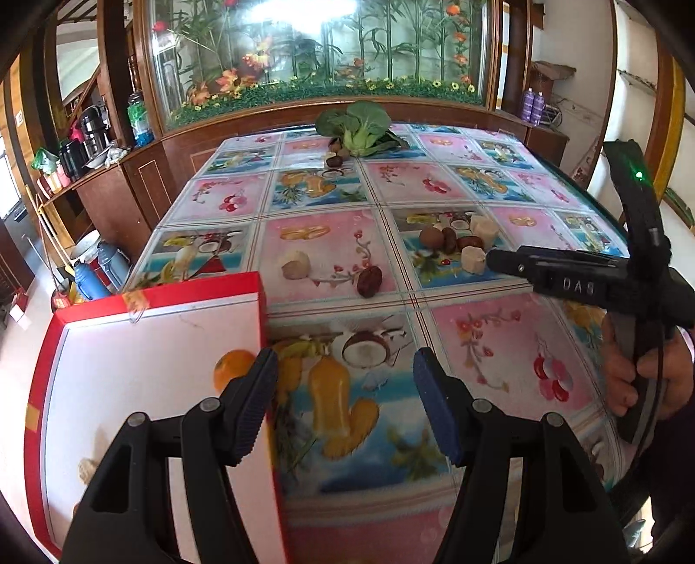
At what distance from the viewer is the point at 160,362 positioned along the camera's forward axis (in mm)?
157

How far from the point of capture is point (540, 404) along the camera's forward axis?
0.14m

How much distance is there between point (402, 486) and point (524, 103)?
1721 mm

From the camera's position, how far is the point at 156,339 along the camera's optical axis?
17.0 cm

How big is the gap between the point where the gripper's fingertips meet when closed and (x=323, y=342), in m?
0.06

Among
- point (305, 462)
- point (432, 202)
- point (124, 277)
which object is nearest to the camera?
point (305, 462)

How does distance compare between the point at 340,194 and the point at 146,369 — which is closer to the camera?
the point at 146,369

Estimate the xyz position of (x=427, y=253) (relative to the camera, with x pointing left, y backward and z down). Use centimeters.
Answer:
(-7.9, -24.7, -3.2)

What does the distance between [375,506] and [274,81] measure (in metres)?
1.39

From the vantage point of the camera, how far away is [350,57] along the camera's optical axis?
903 mm

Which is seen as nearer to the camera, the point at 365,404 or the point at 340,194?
the point at 365,404

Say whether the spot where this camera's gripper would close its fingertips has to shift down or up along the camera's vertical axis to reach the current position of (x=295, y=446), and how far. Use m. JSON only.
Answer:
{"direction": "down", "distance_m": 0.059}

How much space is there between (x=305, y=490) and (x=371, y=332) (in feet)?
0.38

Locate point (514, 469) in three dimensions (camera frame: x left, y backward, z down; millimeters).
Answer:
(-105, -111, 113)

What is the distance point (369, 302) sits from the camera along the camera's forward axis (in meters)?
0.21

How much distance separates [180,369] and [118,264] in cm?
144.4

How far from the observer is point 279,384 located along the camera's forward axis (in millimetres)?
164

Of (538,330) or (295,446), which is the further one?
(538,330)

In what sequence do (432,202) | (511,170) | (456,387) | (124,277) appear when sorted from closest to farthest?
(456,387) → (432,202) → (511,170) → (124,277)

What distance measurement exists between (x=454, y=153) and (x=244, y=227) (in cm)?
40.8

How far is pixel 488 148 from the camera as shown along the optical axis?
0.47 m

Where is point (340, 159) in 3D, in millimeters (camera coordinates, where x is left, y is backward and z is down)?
(7, -380, -195)

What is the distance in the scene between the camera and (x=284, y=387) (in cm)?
16.2

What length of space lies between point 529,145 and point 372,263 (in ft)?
4.90

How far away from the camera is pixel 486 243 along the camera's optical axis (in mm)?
239

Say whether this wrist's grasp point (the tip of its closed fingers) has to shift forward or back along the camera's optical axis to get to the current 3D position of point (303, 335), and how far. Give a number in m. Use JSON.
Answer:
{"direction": "forward", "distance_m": 0.059}

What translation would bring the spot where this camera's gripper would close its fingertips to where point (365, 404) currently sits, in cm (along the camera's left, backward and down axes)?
(-1.3, -2.3, 3.8)
